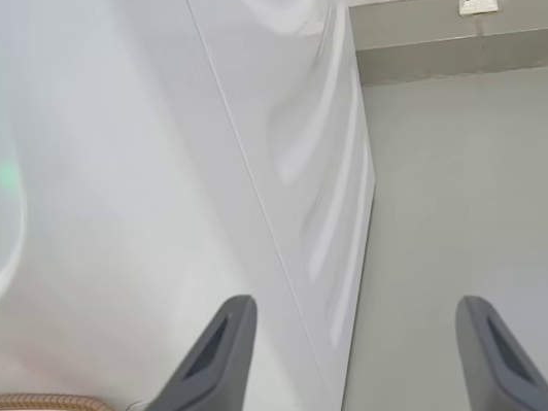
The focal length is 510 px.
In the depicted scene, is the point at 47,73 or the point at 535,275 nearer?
the point at 47,73

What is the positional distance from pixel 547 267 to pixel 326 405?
302 mm

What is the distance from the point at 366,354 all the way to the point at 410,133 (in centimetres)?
40.8

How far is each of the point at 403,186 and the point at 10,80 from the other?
1.767 ft

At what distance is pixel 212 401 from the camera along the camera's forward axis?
0.256 ft

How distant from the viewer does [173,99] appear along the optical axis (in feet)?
0.694

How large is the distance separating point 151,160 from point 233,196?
0.049m

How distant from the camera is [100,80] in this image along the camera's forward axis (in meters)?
0.203

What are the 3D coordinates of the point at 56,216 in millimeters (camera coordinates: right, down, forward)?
(-106, 6, 261)

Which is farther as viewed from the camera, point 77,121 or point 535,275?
point 535,275

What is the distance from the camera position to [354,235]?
0.516 m

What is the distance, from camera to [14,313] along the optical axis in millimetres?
331

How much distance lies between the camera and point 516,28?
2.612ft

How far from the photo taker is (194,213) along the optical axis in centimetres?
23.9

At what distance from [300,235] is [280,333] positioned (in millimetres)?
74

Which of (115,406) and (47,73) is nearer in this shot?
(47,73)

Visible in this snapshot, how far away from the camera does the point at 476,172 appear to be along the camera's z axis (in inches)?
26.25

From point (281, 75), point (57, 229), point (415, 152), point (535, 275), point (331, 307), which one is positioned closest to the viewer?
point (57, 229)

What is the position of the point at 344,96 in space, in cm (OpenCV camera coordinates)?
(6.9, -10.6, 49.3)

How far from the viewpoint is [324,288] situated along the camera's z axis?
40.3cm

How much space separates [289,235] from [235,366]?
24.5 cm

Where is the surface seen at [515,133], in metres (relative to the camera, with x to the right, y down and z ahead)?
(0.356, -0.107, 0.715)

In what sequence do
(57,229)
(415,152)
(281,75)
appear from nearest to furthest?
(57,229), (281,75), (415,152)
